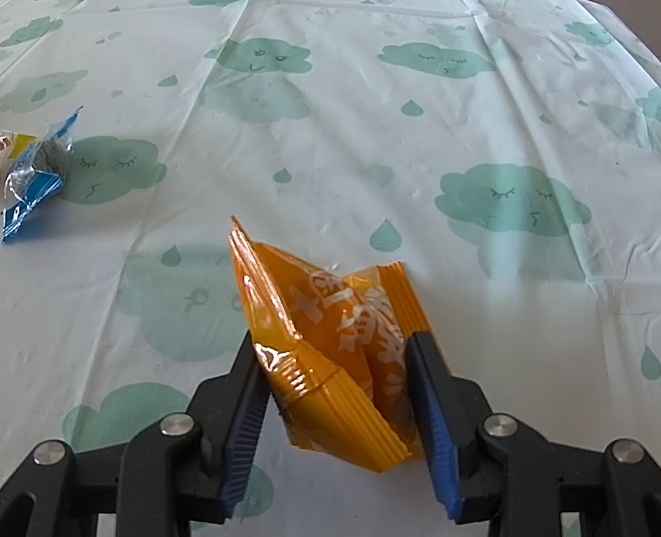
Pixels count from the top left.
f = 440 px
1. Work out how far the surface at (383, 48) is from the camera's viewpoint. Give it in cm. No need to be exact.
24
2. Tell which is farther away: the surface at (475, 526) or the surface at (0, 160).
surface at (0, 160)
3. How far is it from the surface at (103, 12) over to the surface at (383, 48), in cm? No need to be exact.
24
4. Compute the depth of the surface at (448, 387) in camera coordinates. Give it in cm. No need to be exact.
9
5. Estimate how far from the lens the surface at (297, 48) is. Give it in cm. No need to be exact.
24
